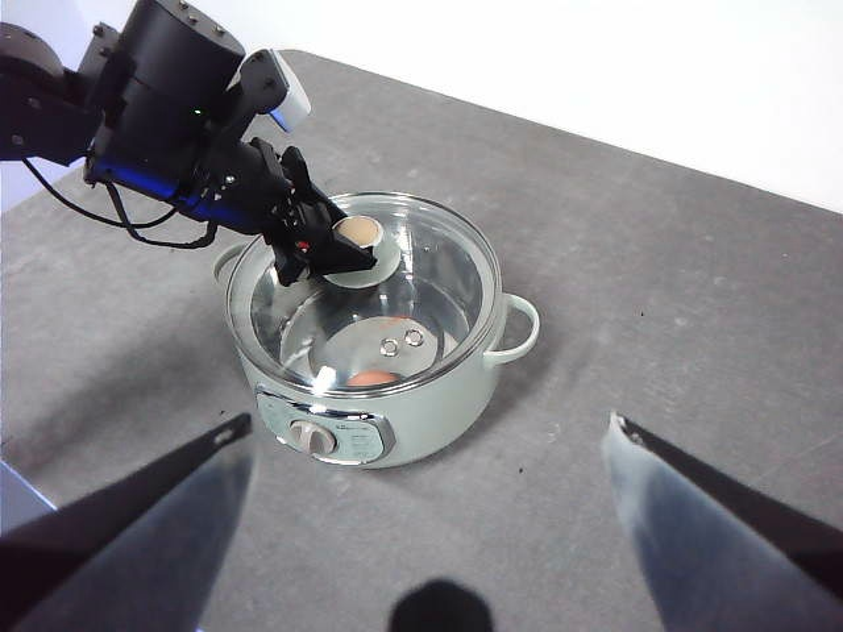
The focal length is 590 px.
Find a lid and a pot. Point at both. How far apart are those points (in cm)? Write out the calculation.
Lid: at (326, 339), depth: about 62.1 cm
Pot: at (358, 400), depth: about 44.6 cm
Gap in the image plane: about 6.8 cm
Depth gap = 62.1 - 44.6 = 17.5 cm
Distance = sqrt(gap in the image plane^2 + depth gap^2) = sqrt(6.8^2 + 17.5^2) = 18.8 cm
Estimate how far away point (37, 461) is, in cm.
56.6
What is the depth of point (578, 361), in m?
0.628
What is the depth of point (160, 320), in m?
0.676
